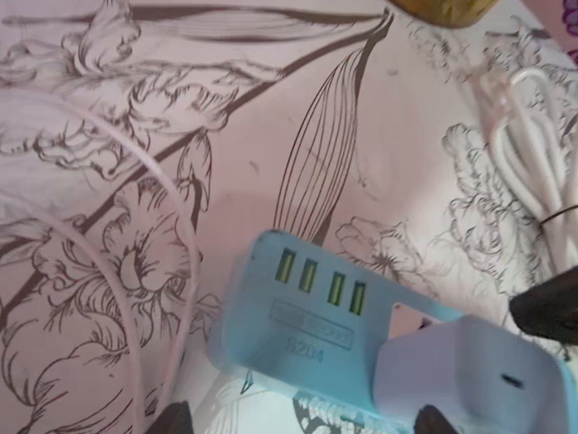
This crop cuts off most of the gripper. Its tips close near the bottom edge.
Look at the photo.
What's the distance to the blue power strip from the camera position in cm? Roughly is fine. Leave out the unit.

15

